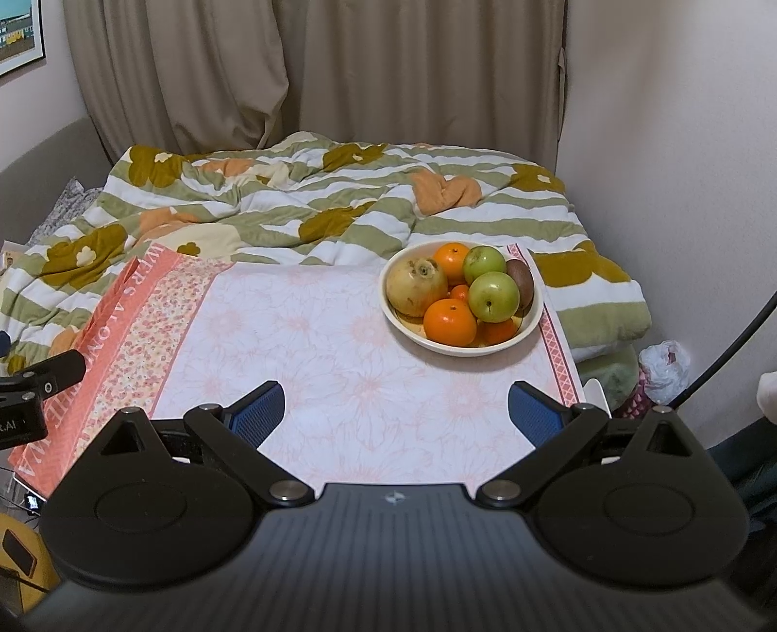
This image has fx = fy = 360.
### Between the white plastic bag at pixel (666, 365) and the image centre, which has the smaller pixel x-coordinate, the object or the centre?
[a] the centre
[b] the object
[a]

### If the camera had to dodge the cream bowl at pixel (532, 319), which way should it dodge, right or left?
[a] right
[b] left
[b]

